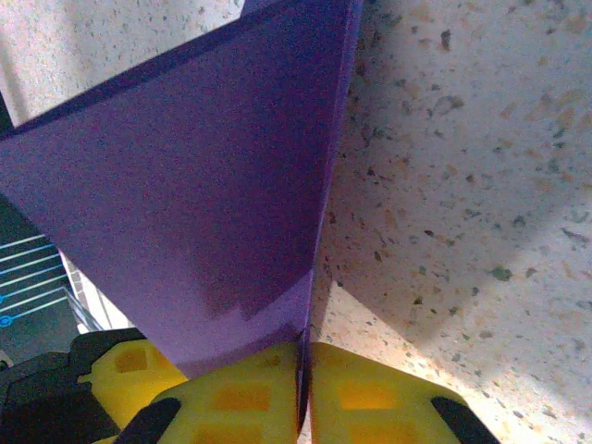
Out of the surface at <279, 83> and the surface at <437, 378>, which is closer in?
the surface at <279, 83>
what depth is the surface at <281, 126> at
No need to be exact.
79 millimeters
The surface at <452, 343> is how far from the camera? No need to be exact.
90 millimeters
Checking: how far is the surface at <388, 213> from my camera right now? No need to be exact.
91 millimeters
